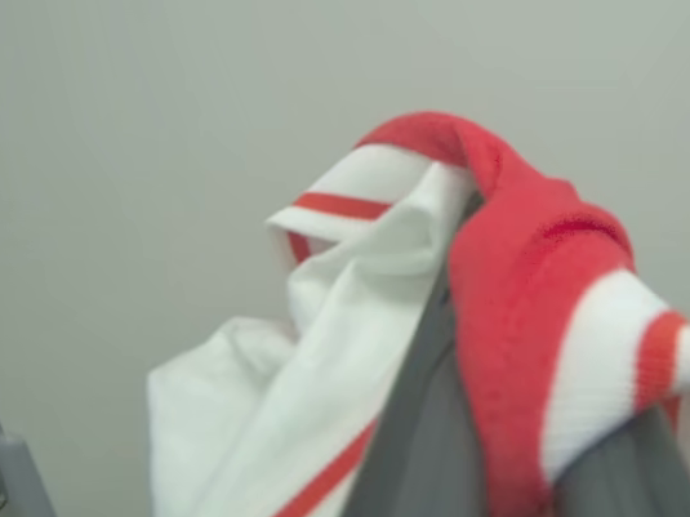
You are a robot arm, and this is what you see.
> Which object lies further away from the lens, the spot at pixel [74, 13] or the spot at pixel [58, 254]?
The spot at pixel [58, 254]
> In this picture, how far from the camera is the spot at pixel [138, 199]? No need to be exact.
584 millimetres
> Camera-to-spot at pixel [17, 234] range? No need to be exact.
634 millimetres
